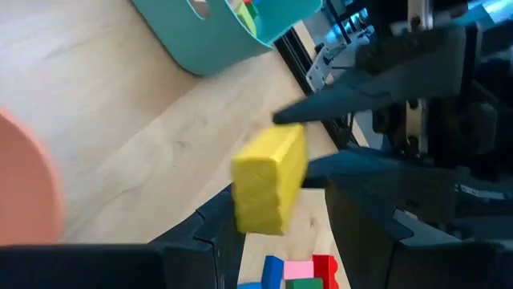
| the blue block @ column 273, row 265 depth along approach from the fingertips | 6.9 inches |
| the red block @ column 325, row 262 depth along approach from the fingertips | 9.1 inches |
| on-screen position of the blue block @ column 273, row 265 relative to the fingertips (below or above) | below |
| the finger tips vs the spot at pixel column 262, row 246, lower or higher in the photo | higher |
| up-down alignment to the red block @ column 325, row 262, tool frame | 10.2 inches down |
